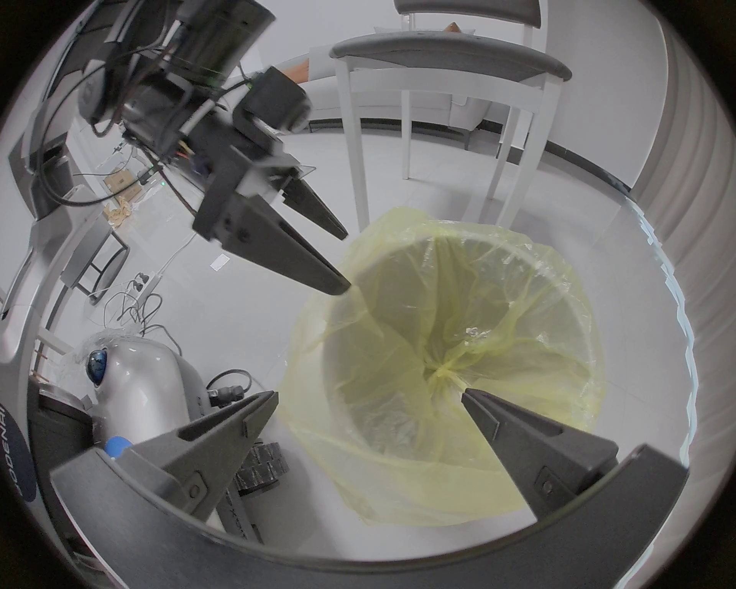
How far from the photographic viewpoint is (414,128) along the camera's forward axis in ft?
3.701

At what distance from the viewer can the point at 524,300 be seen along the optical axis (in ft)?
0.540

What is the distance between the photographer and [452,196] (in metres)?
0.635

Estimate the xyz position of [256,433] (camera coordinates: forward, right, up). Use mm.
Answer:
(66, -47, -58)

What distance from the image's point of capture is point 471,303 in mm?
215

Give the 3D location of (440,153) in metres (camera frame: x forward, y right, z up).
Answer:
(0.870, 0.379, 0.740)

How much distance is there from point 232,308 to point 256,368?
190 millimetres

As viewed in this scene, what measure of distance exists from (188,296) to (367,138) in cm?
130.2

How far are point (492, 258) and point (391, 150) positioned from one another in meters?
1.048

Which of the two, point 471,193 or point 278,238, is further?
point 471,193

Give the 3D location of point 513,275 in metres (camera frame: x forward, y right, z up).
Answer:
(0.169, 0.144, 0.020)

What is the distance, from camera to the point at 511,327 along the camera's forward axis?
0.591 ft

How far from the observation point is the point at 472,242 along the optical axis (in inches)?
7.17

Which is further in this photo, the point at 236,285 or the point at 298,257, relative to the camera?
the point at 236,285

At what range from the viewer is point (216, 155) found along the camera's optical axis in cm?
7.6

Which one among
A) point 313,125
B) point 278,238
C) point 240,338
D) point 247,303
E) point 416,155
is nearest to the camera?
point 278,238

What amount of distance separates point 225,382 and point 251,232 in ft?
1.402

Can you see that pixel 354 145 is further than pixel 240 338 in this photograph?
No

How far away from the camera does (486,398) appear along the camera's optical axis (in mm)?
76

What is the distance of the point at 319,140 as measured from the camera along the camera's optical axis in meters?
1.149

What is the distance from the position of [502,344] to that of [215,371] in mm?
540

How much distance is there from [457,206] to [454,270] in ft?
1.718

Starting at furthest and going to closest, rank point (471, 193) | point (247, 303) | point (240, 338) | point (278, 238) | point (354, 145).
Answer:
point (471, 193), point (247, 303), point (240, 338), point (354, 145), point (278, 238)
